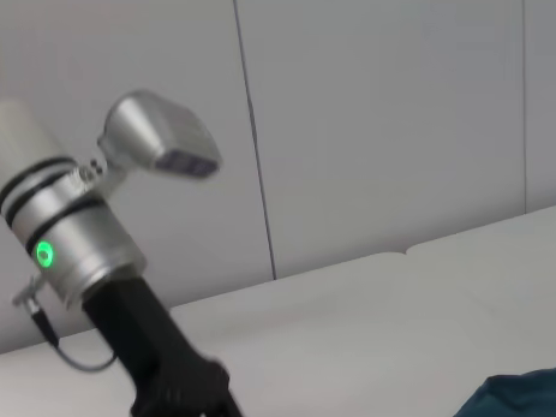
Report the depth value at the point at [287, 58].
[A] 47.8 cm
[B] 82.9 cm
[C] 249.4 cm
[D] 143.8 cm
[B]

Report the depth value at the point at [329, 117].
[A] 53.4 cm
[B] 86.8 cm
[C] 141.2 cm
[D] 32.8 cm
[B]

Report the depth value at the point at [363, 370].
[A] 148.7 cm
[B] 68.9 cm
[B]

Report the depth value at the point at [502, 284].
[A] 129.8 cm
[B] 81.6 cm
[B]

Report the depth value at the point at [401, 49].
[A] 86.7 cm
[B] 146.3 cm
[A]

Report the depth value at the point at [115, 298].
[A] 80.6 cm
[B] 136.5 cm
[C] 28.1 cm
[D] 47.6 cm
[D]

